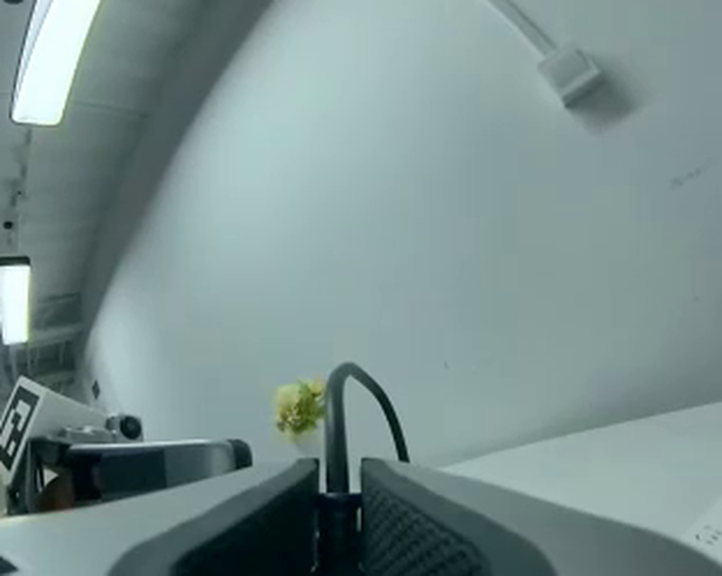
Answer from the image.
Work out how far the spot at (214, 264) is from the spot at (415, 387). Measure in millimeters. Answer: Just about 901 mm.
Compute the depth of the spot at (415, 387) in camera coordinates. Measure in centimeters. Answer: It's 85.0 cm away.
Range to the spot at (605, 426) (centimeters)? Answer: Around 60.2 cm.
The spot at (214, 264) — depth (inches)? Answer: 50.8 in or so.
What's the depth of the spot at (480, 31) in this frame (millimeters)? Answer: I'd say 656 mm.
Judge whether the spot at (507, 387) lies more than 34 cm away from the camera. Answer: yes
